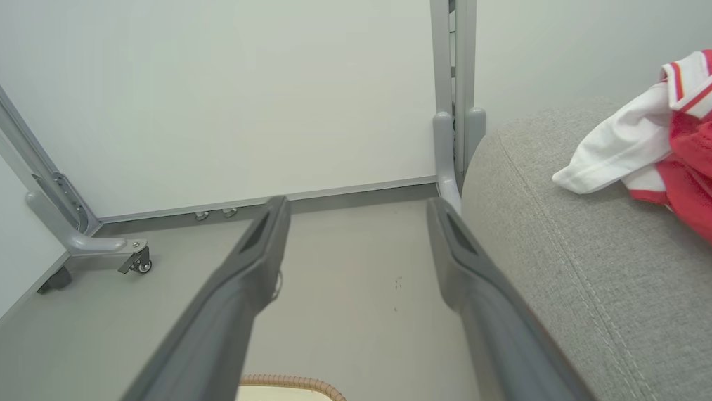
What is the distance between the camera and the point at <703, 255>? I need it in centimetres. 21.8 centimetres
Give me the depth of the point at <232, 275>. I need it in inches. 3.2 inches
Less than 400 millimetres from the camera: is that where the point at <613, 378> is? Yes
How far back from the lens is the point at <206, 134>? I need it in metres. 0.770 metres
